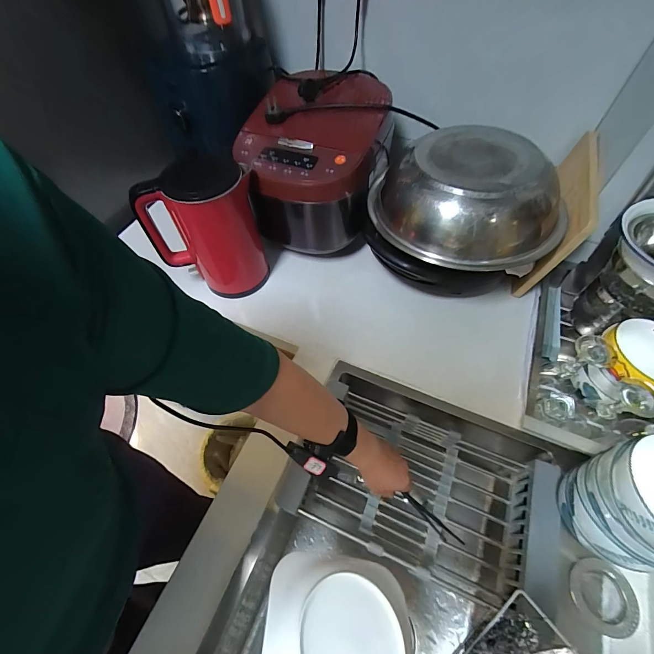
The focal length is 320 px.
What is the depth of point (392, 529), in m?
0.481
